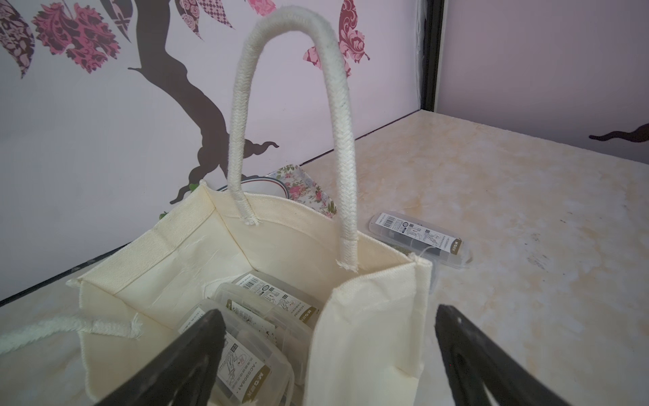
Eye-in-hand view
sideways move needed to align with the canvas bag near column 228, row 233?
Close to 111 mm left.

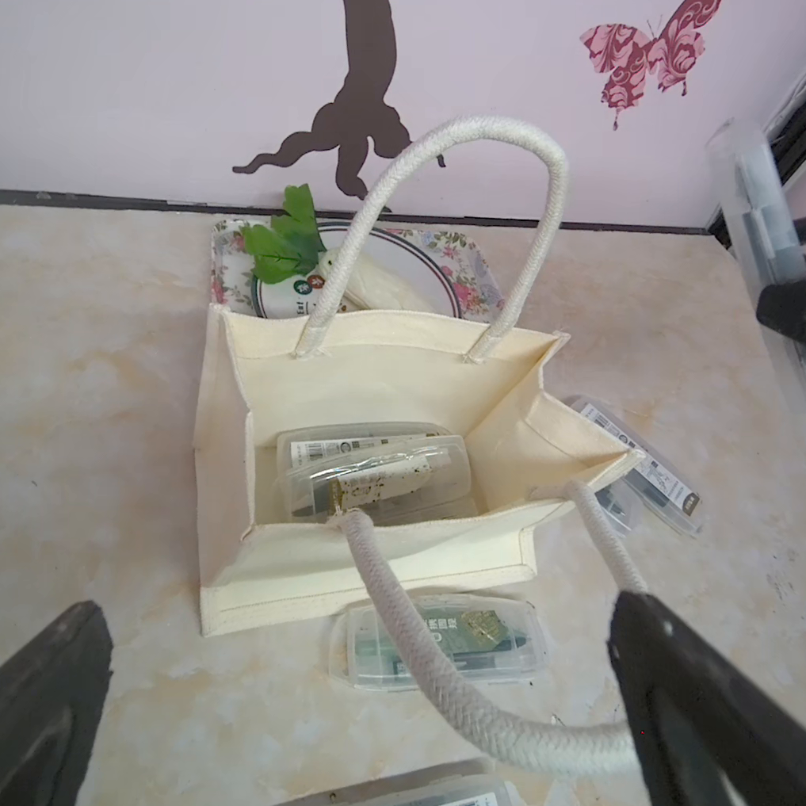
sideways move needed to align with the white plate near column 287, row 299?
Close to 61 mm left.

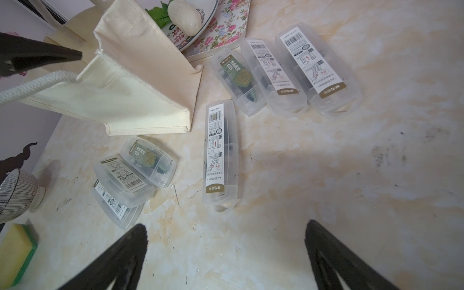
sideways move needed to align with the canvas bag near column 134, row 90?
Close to 117 mm left.

